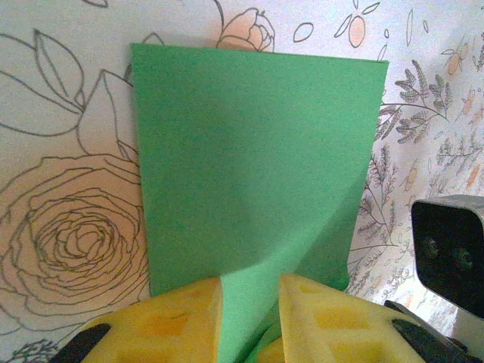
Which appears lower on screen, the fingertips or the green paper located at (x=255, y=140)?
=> The fingertips
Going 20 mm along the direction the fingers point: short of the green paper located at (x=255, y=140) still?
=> No
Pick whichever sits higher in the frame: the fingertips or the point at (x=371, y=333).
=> The fingertips
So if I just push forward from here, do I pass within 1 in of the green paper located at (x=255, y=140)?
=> No
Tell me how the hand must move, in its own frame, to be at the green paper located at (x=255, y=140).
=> Right by 1 mm, then up by 46 mm, then forward by 10 mm
